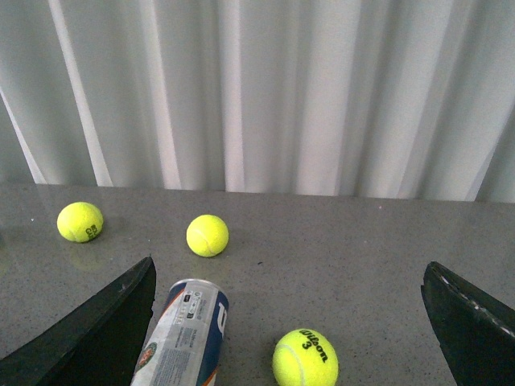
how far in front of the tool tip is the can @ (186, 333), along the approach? 139 millimeters
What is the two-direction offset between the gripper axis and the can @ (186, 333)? 82 millimeters left, 218 millimeters down
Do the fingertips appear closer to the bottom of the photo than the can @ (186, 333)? no
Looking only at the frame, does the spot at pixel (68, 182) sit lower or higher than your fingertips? higher
